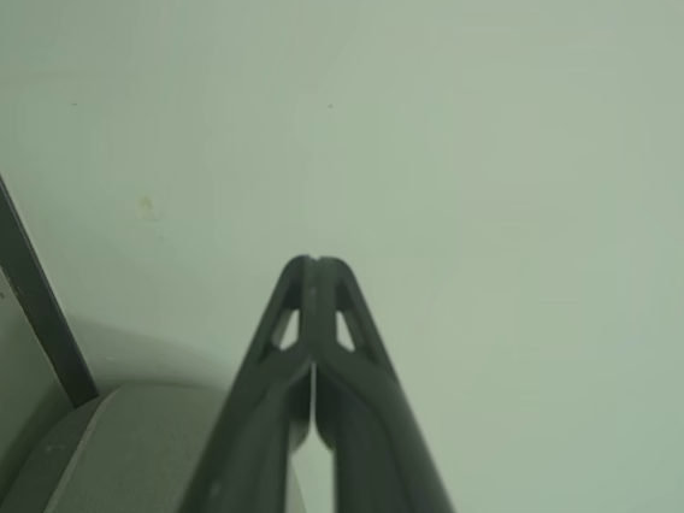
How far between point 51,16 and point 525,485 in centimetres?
82.4

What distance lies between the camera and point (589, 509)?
2.780 ft

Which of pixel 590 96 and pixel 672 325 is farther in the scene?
pixel 672 325

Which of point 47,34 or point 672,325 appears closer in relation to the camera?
point 47,34

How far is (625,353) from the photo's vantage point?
0.73 m

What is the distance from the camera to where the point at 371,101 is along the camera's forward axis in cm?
57.0

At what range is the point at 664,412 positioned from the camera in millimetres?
752

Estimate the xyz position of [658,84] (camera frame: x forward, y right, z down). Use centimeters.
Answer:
(55.2, 29.3, -15.9)

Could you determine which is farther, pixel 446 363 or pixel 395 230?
pixel 446 363

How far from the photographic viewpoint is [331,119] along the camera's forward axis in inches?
22.86

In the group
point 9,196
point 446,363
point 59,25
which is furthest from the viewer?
point 446,363

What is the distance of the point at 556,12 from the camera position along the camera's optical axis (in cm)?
52.1

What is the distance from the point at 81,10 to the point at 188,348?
0.42 m

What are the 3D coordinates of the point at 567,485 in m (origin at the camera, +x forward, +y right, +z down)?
(0.830, 0.316, 0.322)

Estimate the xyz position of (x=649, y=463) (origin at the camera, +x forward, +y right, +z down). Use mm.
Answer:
(796, 412, 277)

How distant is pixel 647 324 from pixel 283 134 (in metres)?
0.48

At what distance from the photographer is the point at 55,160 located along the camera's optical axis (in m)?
0.62

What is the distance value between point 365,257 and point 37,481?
488 mm

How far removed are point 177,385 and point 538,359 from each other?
18.75 inches

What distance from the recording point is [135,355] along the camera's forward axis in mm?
768

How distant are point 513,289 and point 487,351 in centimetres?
9.5

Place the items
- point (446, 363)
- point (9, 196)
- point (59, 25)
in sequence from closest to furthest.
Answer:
point (59, 25), point (9, 196), point (446, 363)

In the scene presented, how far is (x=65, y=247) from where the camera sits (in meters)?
0.68
